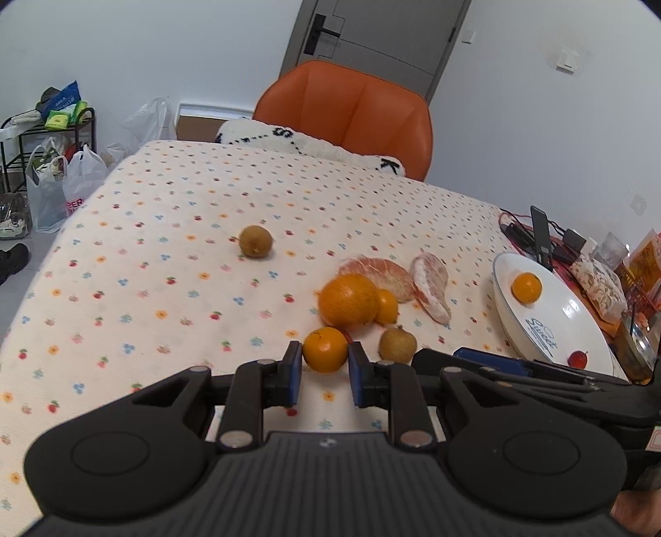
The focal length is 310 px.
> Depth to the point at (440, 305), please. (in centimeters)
The depth is 25.2 centimeters.
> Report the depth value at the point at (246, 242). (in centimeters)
Looks like 23.8 centimeters.
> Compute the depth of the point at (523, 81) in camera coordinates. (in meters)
Approximately 0.933 meters.
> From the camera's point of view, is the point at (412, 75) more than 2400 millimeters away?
No.
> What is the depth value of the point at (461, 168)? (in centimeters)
I'd estimate 135.7 centimeters.
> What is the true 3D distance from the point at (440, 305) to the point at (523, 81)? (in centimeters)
Estimated: 133.8 centimeters.
